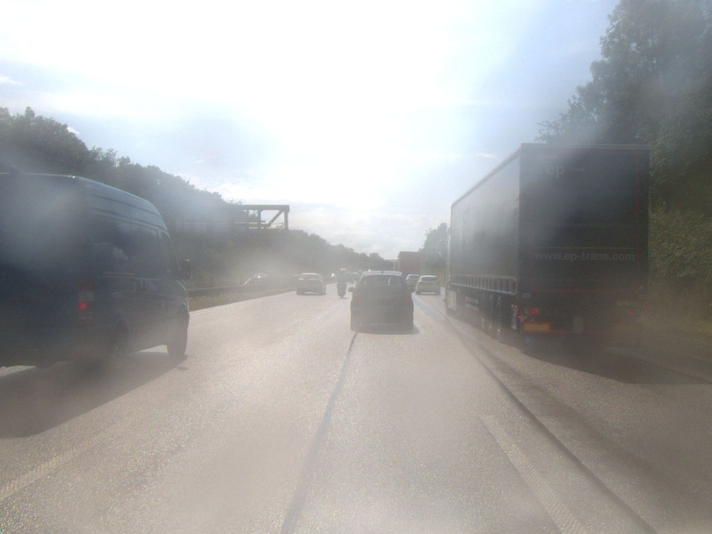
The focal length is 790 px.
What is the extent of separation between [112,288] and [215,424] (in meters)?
3.44

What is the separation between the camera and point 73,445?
7021mm

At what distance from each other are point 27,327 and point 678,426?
711 centimetres

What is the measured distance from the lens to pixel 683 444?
7.10m

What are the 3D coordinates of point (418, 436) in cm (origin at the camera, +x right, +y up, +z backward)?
(59, -152, -740)

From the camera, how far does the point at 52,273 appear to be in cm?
903

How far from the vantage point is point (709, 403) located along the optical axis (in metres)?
9.42

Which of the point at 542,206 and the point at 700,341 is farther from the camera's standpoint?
the point at 700,341

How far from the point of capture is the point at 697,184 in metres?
43.4

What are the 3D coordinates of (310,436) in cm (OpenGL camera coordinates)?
(-42, -151, -740)

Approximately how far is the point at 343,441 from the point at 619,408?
361 cm

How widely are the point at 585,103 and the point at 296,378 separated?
41327 millimetres

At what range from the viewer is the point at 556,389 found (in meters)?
10.6

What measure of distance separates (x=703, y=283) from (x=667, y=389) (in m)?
20.2

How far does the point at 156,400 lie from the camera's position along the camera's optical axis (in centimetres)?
953

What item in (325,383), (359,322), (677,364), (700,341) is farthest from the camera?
(359,322)

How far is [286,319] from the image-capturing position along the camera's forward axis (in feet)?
84.9

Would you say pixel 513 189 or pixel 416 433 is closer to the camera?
pixel 416 433

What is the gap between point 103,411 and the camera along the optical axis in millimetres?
8787

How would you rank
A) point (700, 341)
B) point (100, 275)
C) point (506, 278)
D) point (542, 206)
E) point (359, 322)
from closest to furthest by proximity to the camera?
point (100, 275)
point (542, 206)
point (506, 278)
point (700, 341)
point (359, 322)

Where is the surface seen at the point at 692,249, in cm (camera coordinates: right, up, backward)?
(1182, 60, -2725)

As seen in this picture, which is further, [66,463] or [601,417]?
[601,417]

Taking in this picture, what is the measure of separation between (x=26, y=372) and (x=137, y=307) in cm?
192
